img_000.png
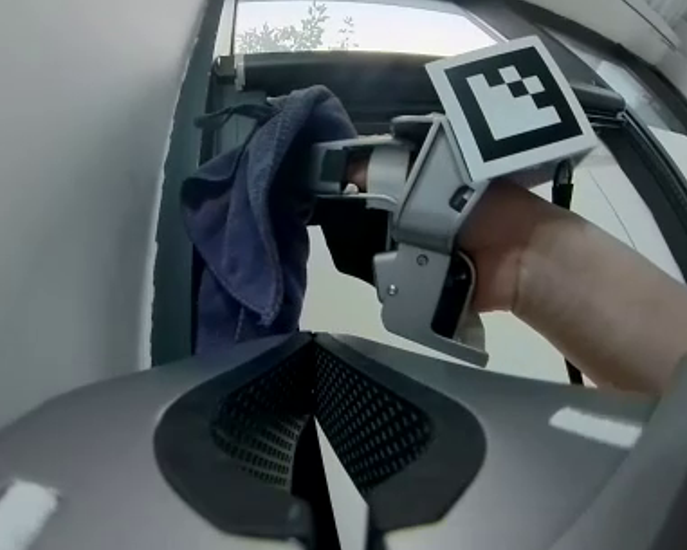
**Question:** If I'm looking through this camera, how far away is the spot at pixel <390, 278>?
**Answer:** Roughly 0.142 metres.

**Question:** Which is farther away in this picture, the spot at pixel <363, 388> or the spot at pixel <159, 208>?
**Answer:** The more distant is the spot at pixel <159, 208>.

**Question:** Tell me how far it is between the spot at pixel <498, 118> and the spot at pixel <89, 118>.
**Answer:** Just about 0.206 metres.

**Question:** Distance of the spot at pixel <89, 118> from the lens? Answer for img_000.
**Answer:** Somewhere near 0.090 metres.

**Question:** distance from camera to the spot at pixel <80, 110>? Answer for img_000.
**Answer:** Roughly 0.082 metres.

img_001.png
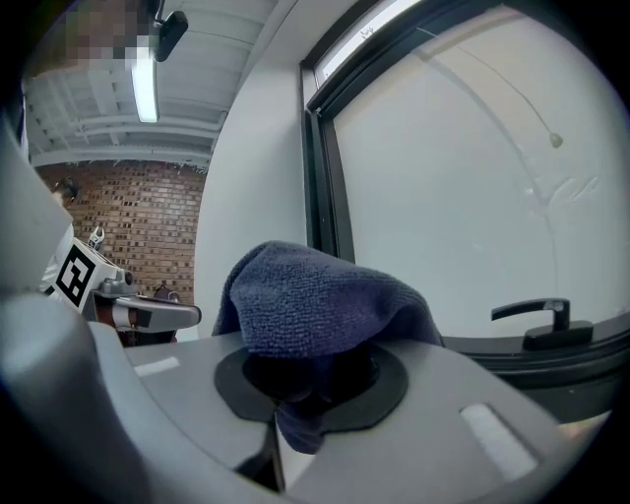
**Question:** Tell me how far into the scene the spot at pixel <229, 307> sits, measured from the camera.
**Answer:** Roughly 0.087 metres from the viewpoint.

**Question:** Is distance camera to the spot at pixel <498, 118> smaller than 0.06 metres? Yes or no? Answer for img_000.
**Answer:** no

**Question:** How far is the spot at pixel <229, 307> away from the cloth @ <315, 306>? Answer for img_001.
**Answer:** Roughly 0.064 metres.

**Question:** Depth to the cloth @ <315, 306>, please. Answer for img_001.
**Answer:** Maybe 0.059 metres.

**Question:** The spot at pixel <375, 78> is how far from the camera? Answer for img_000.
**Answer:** About 0.274 metres from the camera.

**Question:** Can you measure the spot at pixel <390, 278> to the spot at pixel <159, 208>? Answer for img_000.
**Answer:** About 0.173 metres, straight-line.

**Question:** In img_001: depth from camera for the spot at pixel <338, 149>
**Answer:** 0.453 metres from the camera.

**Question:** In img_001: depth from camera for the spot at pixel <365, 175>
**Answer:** That's 0.373 metres.

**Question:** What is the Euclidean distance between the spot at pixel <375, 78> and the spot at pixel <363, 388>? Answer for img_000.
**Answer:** Best guess: 0.330 metres.

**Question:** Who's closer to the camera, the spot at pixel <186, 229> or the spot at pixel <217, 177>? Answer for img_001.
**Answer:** The spot at pixel <217, 177> sits closer.

